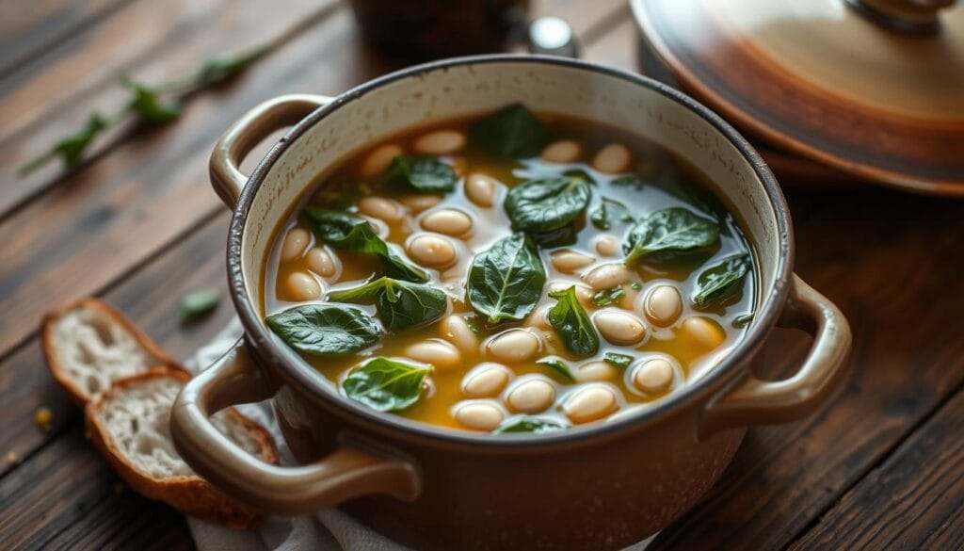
Query: Which is of larger size, the pot rim or the green leafy green at (359, 240)? Answer in JSON.
Result: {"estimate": "pot rim"}
Query: Check whether the width of the slice of bread at (155, 449) is under 20 mm. Answer in JSON.
Result: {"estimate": false}
Query: Identify whichever of the green leafy green at (359, 240) and the pot rim lies farther from the camera. Answer in JSON.
Result: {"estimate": "green leafy green"}
Query: Say which is more distant from the camera: the slice of bread at (155, 449) or the herb sprig on table. Answer in JSON.
Result: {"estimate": "herb sprig on table"}
Query: How wide is the herb sprig on table from the gripper's point of view? I need it in millimetres. Answer in JSON.
Result: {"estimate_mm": 27}
